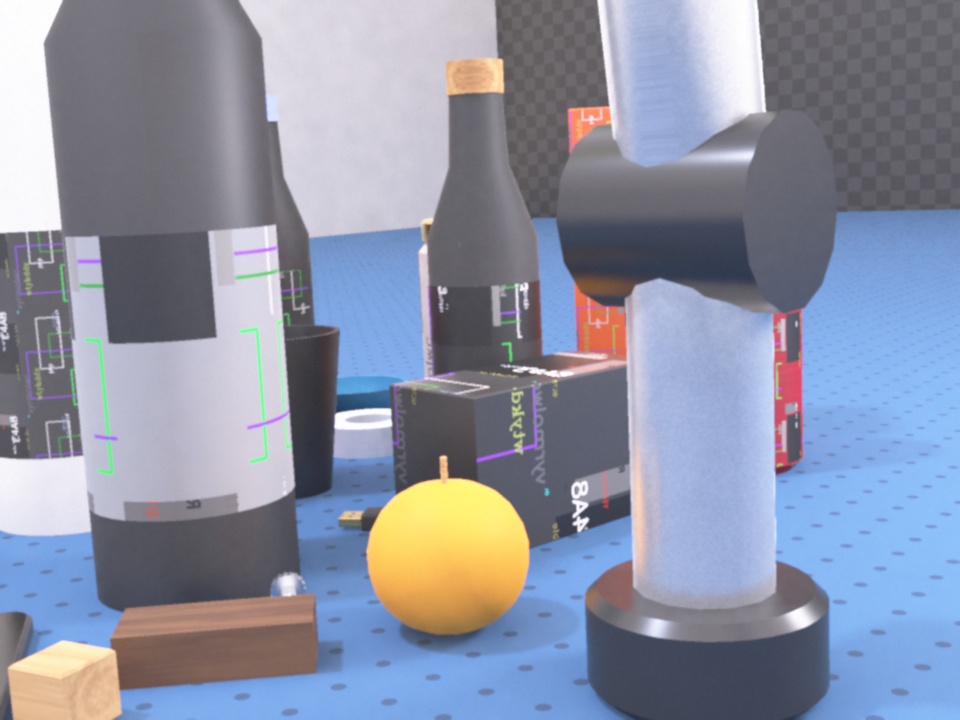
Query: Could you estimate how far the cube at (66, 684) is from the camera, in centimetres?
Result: 38.0cm
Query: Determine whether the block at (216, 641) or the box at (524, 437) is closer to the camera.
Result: the block
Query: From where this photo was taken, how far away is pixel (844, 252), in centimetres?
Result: 223.8cm
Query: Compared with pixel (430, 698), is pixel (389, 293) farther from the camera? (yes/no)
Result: yes
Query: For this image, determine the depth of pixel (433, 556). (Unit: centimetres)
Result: 43.4cm
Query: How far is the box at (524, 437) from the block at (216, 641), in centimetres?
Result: 18.1cm
